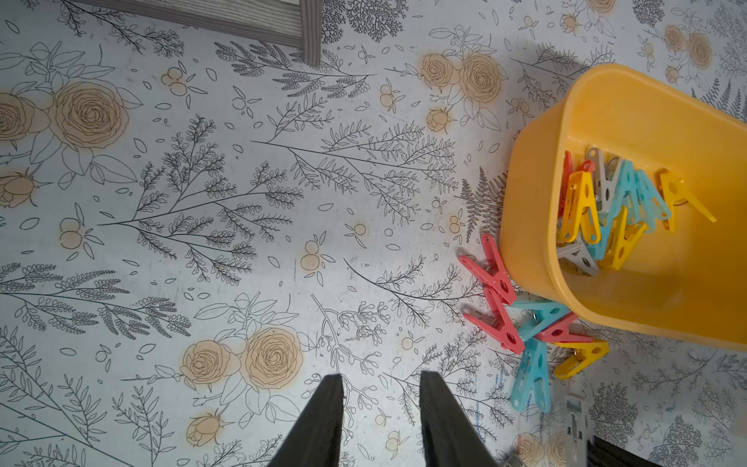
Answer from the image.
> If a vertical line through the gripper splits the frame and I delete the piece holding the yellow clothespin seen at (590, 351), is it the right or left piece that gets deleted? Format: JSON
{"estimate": "right"}
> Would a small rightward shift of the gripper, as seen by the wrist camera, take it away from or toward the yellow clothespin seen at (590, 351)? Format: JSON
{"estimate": "toward"}
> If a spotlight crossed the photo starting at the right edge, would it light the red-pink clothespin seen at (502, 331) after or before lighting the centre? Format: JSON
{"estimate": "before"}
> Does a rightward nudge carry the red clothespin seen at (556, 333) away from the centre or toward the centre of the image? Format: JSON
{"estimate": "away from the centre"}
